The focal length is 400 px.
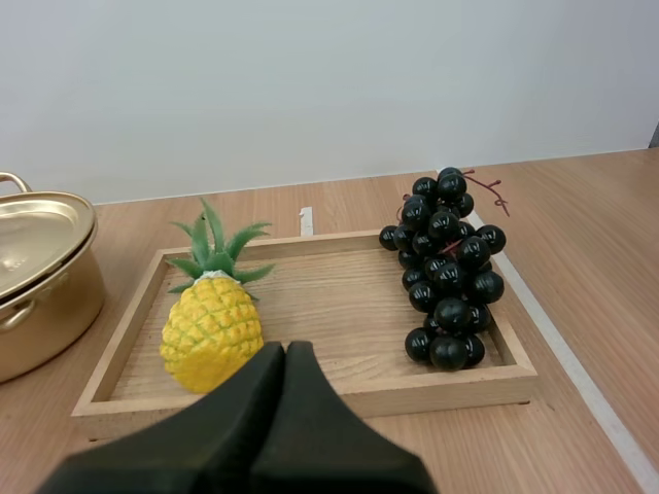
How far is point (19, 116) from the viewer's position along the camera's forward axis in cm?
41.8

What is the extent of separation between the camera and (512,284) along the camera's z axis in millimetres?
313

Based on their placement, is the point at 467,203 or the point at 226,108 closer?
the point at 467,203

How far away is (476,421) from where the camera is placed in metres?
0.226

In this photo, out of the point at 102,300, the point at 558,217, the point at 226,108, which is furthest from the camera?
the point at 226,108

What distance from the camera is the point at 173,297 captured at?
1.052 feet

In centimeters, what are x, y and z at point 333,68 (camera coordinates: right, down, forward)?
(0.0, -18.6, 40.8)

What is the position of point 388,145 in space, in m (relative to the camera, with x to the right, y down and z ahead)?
(0.065, -0.121, 0.462)

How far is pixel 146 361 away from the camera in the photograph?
270 millimetres

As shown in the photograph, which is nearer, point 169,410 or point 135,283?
point 169,410

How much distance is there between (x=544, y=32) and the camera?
1.309ft

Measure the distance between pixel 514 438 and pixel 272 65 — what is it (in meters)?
0.379

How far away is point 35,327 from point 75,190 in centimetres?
26.7

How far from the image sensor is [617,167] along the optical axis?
1.488ft

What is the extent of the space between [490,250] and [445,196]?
0.182 ft

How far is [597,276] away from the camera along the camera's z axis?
31.2 centimetres

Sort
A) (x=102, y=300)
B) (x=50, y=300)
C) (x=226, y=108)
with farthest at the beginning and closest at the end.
(x=226, y=108) → (x=102, y=300) → (x=50, y=300)

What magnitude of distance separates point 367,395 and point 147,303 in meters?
0.188

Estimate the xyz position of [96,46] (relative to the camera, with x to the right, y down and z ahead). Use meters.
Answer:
(-0.228, -0.196, 0.383)

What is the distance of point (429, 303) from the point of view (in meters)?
0.257

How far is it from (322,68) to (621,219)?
323mm

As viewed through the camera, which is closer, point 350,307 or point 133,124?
point 350,307

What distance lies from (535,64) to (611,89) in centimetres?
9.7
